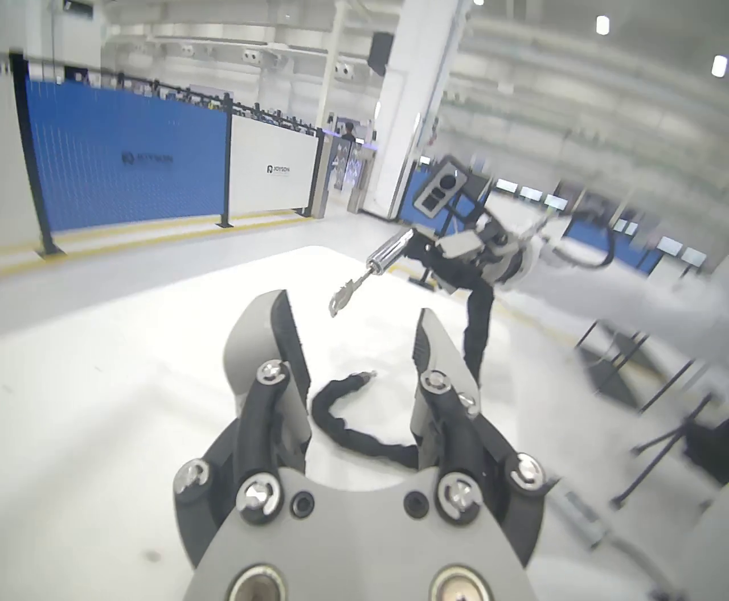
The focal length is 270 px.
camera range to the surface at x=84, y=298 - 138 centimetres
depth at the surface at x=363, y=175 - 424 centimetres
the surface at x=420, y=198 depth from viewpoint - 33 centimetres
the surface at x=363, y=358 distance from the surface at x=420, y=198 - 24 centimetres
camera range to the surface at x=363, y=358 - 42 centimetres
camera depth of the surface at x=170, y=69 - 490 centimetres
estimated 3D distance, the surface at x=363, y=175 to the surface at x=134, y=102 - 316 centimetres
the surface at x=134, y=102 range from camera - 158 centimetres
